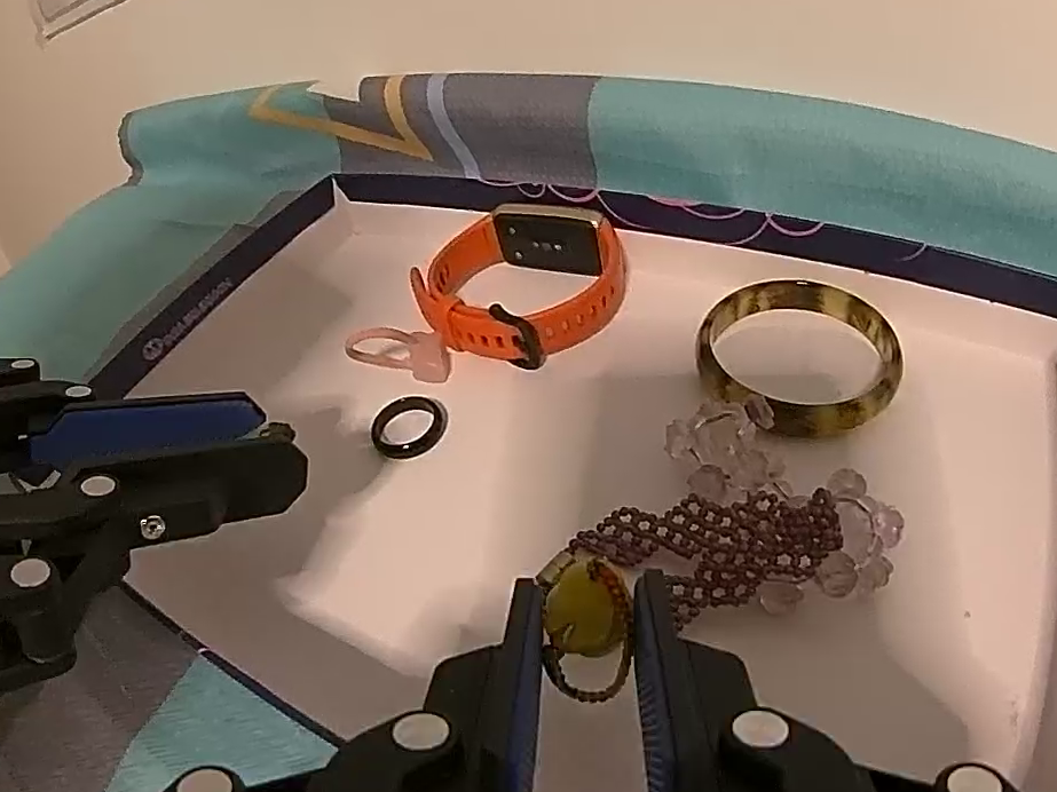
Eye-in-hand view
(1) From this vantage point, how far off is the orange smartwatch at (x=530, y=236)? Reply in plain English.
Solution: The depth of the orange smartwatch at (x=530, y=236) is 0.242m.
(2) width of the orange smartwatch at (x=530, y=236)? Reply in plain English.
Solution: The estimated width of the orange smartwatch at (x=530, y=236) is 0.067m.
